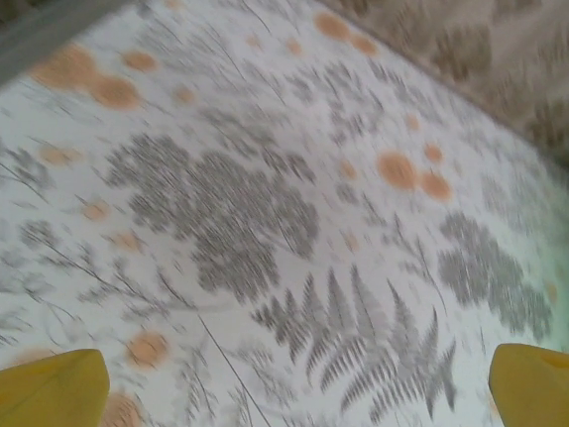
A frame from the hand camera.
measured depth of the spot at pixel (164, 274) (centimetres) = 24
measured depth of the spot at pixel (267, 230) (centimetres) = 28
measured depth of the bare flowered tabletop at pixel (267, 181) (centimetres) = 30
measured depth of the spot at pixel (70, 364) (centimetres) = 8
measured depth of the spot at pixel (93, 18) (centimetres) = 32
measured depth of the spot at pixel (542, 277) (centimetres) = 35
